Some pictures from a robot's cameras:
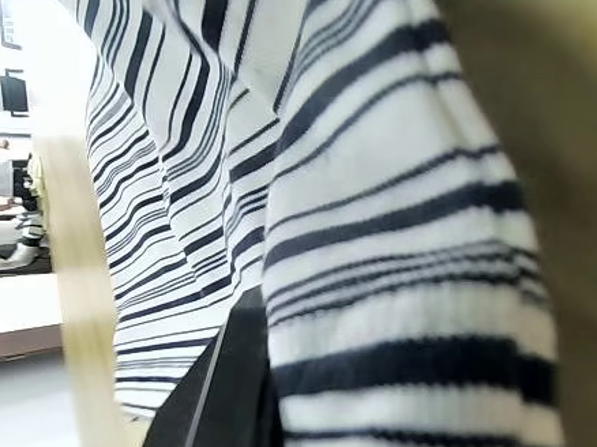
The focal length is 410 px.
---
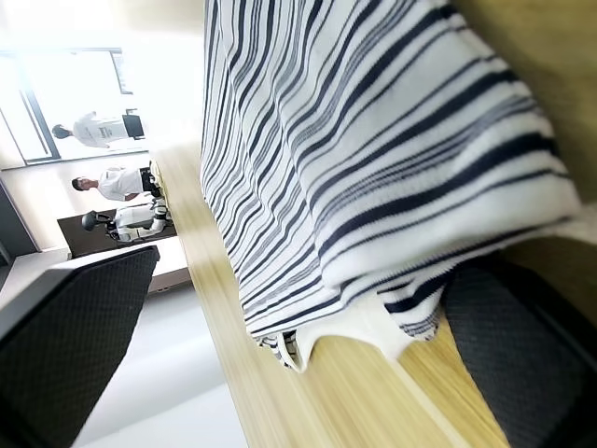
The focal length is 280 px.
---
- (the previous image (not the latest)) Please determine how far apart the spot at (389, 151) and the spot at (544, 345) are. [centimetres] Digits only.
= 4.3
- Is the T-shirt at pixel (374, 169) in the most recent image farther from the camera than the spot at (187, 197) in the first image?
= No.
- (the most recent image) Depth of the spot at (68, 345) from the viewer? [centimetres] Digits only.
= 5.5
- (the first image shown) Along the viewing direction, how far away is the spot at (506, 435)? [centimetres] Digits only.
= 6.2
